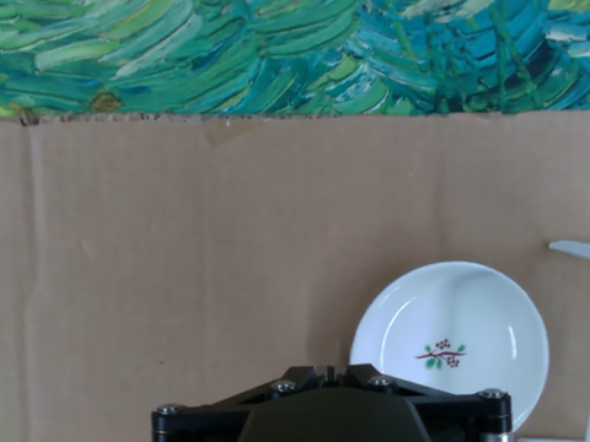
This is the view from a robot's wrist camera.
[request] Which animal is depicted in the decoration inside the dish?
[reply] The decoration does not depict an animal; it shows a small sprig with leaves and berries.
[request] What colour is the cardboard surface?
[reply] The cardboard surface is brown.
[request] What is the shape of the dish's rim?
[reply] The rim of the dish is round.
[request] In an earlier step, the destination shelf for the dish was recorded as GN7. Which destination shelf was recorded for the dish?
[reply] Shelf GN7.
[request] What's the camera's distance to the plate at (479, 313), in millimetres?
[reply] 285
